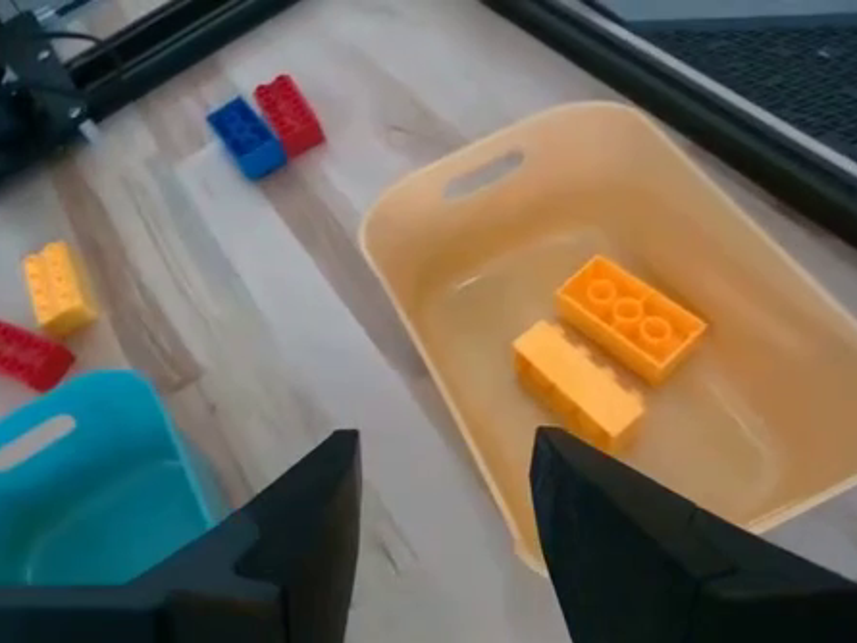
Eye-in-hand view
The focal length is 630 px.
[request] Please report the left/right offset of the red block near x=8, y=349 from the gripper. (in cm)
[reply] The left/right gap between the gripper fingers and the red block near x=8, y=349 measures 25.0 centimeters left.
[request] Please report the left/right offset of the teal bin near x=74, y=493 from the gripper. (in cm)
[reply] The left/right gap between the gripper fingers and the teal bin near x=74, y=493 measures 17.6 centimeters left.
[request] Please report the left/right offset of the orange bin near x=775, y=424 from the gripper. (in cm)
[reply] The left/right gap between the gripper fingers and the orange bin near x=775, y=424 measures 15.9 centimeters right.
[request] Please report the left/right offset of the blue block near x=253, y=145 from the gripper. (in cm)
[reply] The left/right gap between the gripper fingers and the blue block near x=253, y=145 measures 10.3 centimeters left.
[request] How far to go forward till I'm level with the orange bin near x=775, y=424 (cm)?
[reply] Counting only the direction the gripper points, the orange bin near x=775, y=424 is ahead of the jaw tips by 14.7 centimeters.
